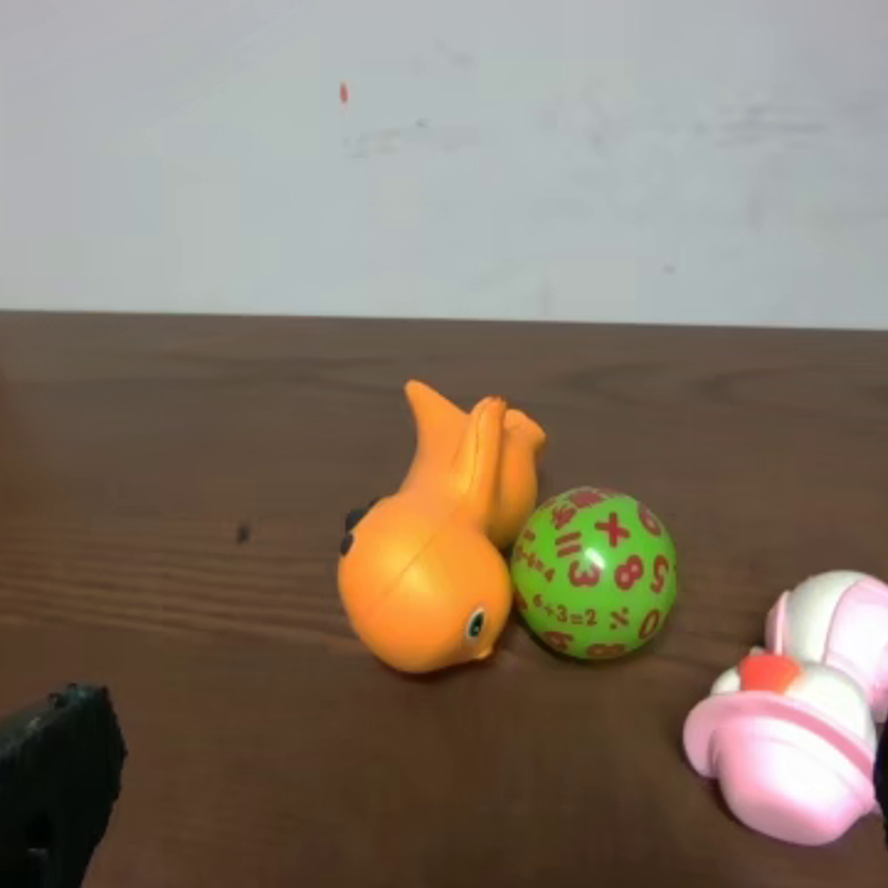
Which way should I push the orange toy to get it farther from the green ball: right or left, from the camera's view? Left.
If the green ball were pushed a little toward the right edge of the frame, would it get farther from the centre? Yes.
